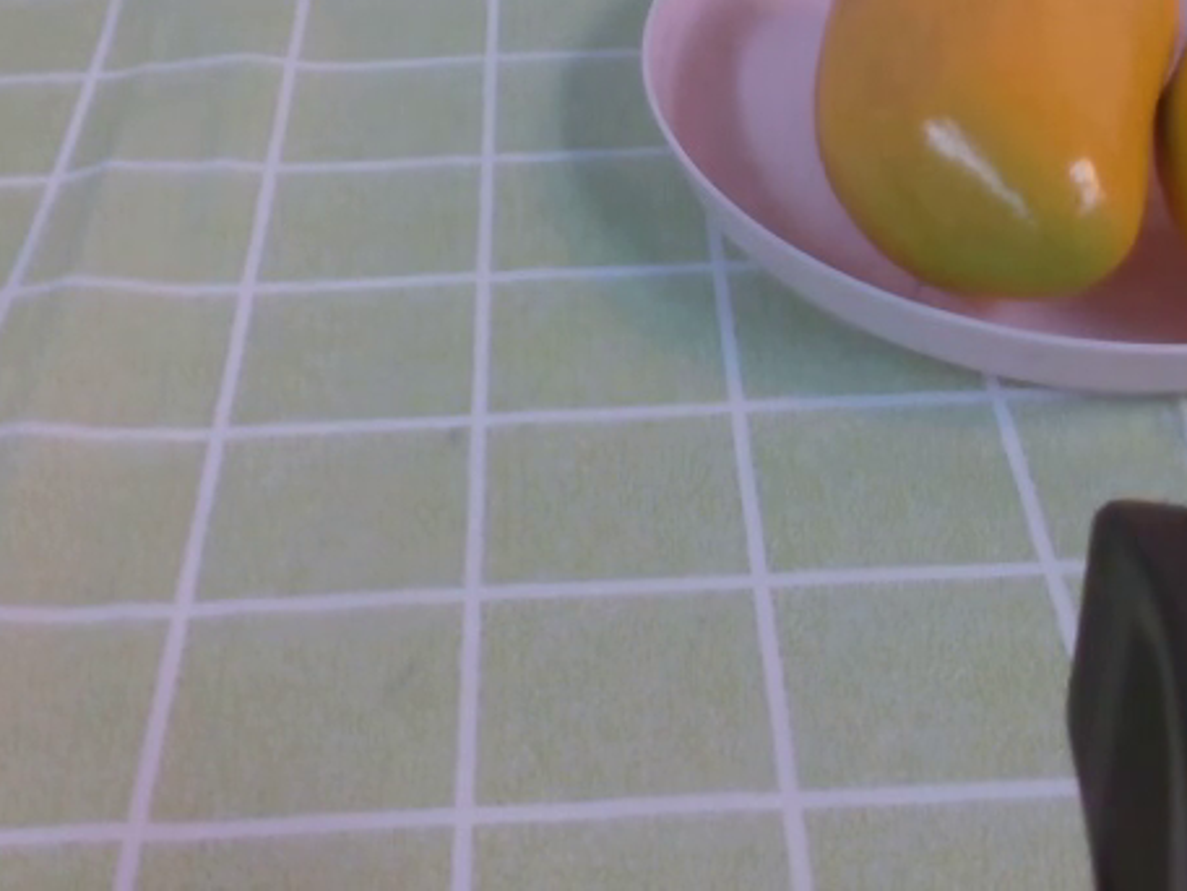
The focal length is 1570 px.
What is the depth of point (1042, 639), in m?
0.250
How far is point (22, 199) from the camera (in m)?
0.346
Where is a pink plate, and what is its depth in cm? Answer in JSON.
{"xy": [735, 24], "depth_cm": 37.5}
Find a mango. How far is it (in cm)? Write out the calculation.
Position in the image: (1000, 16)
Edge pixels: (822, 31), (1158, 94)
Apparent size = √((1158 − 822)² + (94 − 31)²) = 342 px
Actual size ≈ 6.4 cm
Depth = focal length × actual size / apparent size = 1570 × 6.4 / 342 = 29.4 cm
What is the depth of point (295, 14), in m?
0.397
